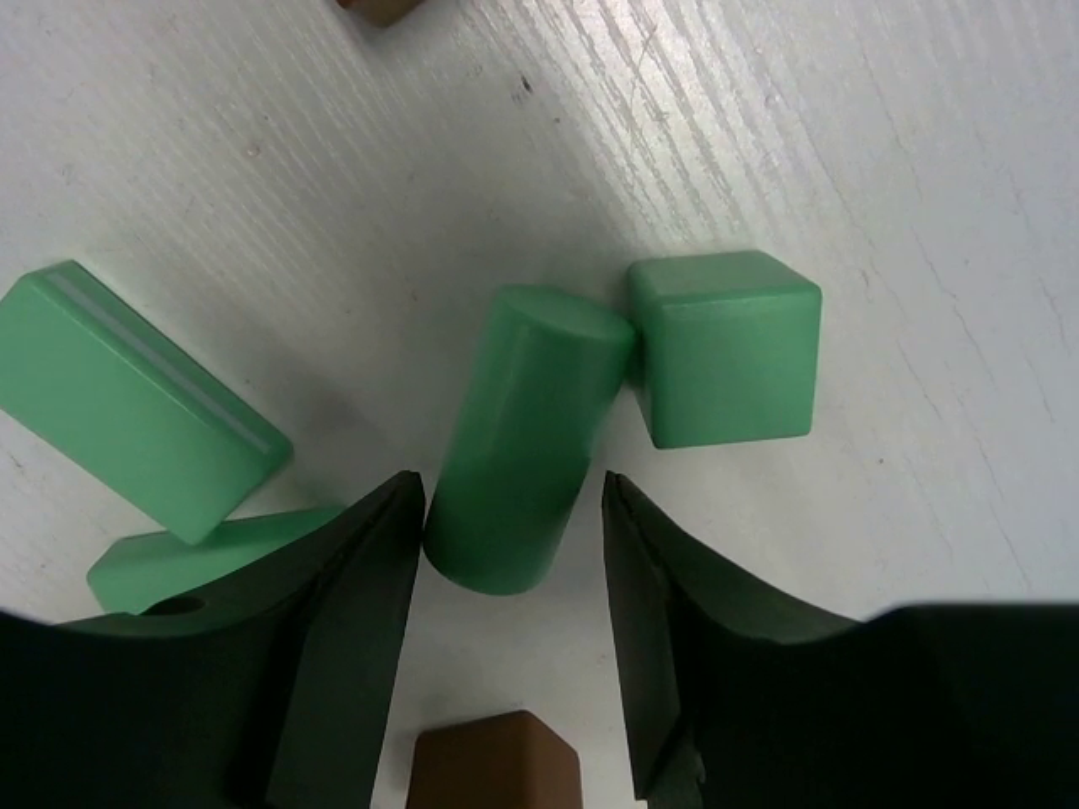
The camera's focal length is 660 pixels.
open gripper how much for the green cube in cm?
Approx. 3.0 centimetres

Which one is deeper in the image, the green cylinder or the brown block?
The brown block

